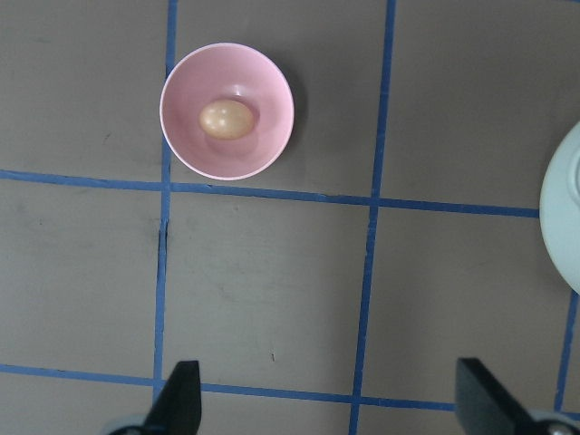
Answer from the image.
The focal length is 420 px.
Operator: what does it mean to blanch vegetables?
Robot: boil briefly, then chill in ice water
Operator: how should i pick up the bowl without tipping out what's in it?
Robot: grip the rim gently, keep it level
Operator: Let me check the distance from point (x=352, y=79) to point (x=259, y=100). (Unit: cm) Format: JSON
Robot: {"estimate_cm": 10.5}
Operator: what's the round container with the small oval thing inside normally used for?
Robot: it's a bowl, normally used for holding or serving food.
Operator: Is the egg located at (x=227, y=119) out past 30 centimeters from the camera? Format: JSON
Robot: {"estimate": true}
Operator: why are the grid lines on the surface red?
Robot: they're blue, not red
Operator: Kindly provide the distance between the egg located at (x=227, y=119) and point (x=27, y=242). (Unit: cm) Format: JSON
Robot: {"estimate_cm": 28.5}
